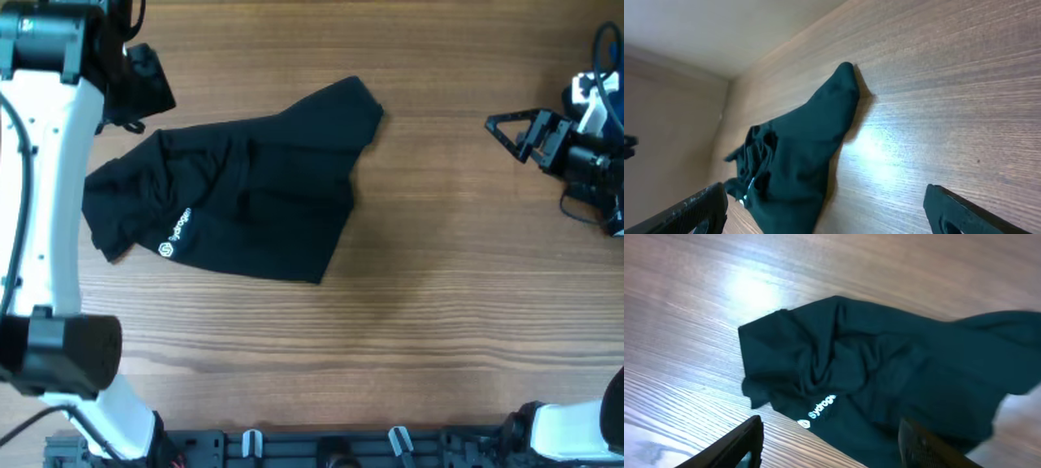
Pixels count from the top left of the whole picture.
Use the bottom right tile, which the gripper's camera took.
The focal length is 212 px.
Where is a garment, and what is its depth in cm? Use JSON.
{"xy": [885, 369], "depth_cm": 34.3}
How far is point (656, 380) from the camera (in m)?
0.359
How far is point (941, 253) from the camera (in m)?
0.339
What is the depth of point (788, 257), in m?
0.342
